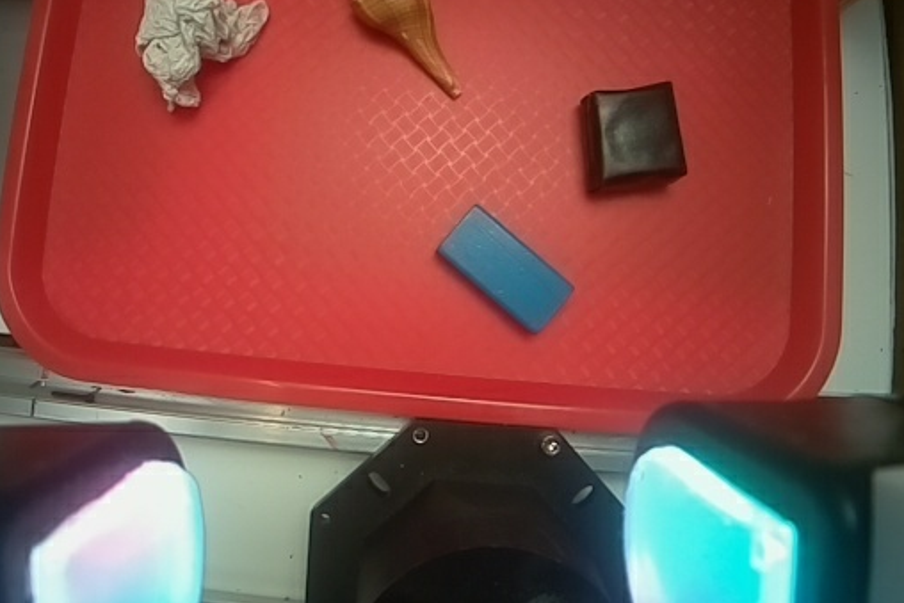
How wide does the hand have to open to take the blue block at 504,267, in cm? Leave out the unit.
3.1
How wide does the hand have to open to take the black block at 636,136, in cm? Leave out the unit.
4.6
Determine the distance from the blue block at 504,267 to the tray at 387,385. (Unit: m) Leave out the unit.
0.081
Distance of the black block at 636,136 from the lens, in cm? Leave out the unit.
28.1
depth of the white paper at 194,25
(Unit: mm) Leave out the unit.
271
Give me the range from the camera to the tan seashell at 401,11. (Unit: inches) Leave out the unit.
11.2
